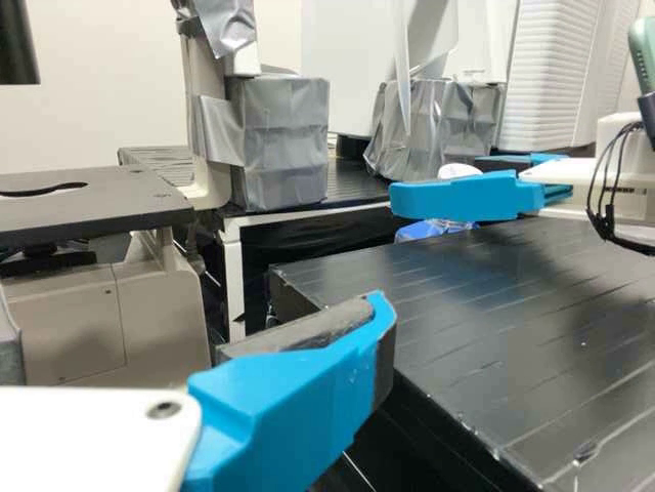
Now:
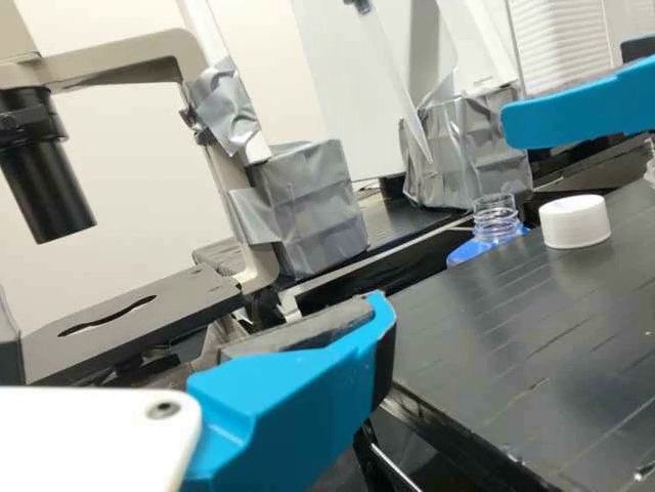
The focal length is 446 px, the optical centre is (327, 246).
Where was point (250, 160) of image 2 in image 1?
[235, 70]
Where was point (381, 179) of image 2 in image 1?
[340, 137]
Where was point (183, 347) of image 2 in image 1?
[104, 247]
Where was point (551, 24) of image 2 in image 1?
[549, 40]
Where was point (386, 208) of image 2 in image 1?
[336, 166]
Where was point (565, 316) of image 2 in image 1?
[513, 311]
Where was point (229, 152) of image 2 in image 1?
[216, 53]
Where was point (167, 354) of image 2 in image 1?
[85, 249]
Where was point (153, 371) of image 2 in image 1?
[65, 264]
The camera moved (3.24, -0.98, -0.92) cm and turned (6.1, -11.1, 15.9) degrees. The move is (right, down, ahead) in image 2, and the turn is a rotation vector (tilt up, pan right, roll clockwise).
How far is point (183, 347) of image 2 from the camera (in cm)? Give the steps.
Same point in image 1: (104, 247)
Lens distortion: small
Without the rotation = (104, 247) rotated by (-6.1, 11.1, -15.9) degrees = (215, 339)
Parallax in x = 215 − 183 = 32 px
Pixels from centre = 215 − 327 = -112 px
Depth = (focal length × move right − pixels from centre × move ahead) / parallax = (446 × 3.24 − (-112) × (-0.92)) / 32 = (1445.04 − 103.04) / 32 = 1342 / 32 = 41.9 cm
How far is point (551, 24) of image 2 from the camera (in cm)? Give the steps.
Same point in image 1: (549, 40)
Lens distortion: small
Without the rotation = (549, 40) rotated by (-6.1, 11.1, -15.9) degrees = (587, 9)
Parallax in x = 587 − 551 = 36 px
Pixels from centre = 587 − 327 = 260 px
Depth = (focal length × move right − pixels from centre × move ahead) / parallax = (446 × 3.24 − 260 × (-0.92)) / 36 = (1445.04 − (-239.2)) / 36 = 1684.24 / 36 = 46.8 cm
